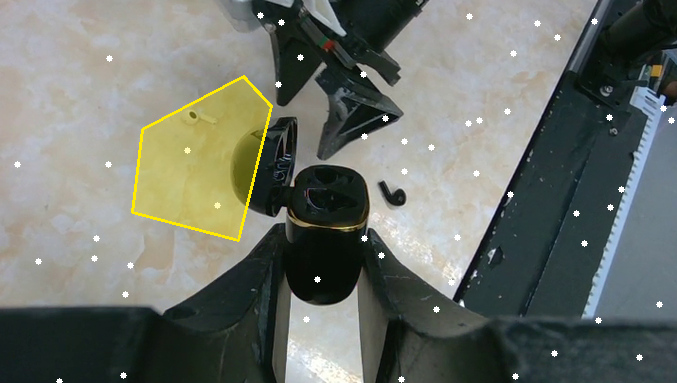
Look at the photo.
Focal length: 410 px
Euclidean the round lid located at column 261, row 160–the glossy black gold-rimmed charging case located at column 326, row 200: 0.022 metres
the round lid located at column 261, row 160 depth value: 0.112 metres
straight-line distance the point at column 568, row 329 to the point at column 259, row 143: 0.095 metres
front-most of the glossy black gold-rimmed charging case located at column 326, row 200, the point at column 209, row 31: the glossy black gold-rimmed charging case located at column 326, row 200
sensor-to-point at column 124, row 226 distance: 0.338 metres
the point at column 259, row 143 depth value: 0.116 metres
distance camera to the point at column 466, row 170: 0.436 metres
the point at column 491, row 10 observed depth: 0.514 metres
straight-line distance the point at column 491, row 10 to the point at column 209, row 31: 0.346 metres
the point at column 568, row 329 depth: 0.034 metres
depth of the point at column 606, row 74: 0.513 metres
